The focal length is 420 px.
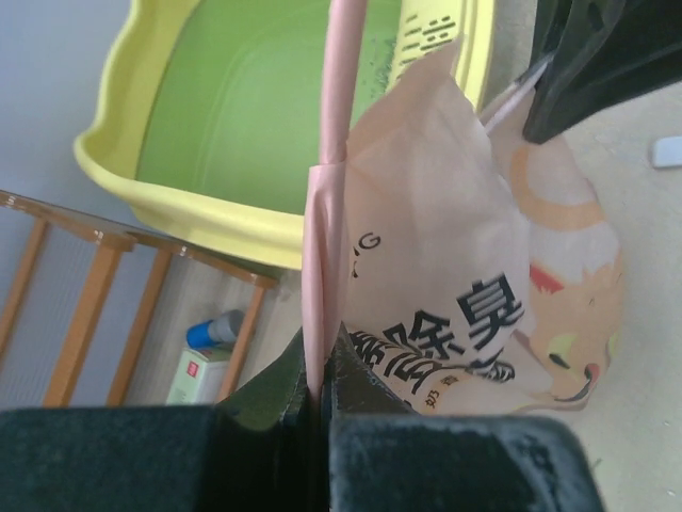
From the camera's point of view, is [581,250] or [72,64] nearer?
[581,250]

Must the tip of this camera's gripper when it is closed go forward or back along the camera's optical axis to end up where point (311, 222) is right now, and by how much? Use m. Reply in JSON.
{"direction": "back", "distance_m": 0.057}

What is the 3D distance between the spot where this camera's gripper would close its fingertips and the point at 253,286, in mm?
319

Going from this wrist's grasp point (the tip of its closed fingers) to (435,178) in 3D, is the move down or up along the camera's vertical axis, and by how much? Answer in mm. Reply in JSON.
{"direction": "up", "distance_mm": 50}

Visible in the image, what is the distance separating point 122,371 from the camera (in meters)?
0.504

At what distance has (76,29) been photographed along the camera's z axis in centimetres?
42.4

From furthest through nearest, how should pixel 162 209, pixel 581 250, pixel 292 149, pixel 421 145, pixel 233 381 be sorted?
1. pixel 292 149
2. pixel 233 381
3. pixel 162 209
4. pixel 581 250
5. pixel 421 145

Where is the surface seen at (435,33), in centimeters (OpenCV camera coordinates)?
(6.4, -16.4, 29.8)

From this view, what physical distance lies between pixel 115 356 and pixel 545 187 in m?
0.515

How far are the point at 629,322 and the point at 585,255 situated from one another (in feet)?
0.397

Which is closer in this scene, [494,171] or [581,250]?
[494,171]

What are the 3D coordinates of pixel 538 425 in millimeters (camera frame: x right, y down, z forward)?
(16, 14, 35)

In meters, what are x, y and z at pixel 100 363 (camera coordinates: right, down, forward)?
(-0.300, 0.126, 0.501)

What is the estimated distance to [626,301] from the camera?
11.40 inches

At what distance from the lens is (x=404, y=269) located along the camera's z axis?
0.451 ft

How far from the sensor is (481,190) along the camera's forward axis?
133 millimetres

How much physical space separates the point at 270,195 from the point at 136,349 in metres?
0.254

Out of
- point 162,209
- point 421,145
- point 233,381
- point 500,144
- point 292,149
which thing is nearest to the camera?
point 421,145

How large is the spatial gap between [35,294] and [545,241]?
0.445 meters

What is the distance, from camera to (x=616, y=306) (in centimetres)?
21.8

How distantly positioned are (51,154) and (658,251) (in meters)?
0.559

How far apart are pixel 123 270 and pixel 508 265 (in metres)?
0.482

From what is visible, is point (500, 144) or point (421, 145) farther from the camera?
point (500, 144)

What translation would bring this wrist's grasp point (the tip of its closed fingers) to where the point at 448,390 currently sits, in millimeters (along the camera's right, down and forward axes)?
(48, 26, 12)

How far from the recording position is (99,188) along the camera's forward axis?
47.8cm

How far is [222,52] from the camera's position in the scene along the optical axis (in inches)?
19.41

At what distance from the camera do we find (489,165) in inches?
5.21
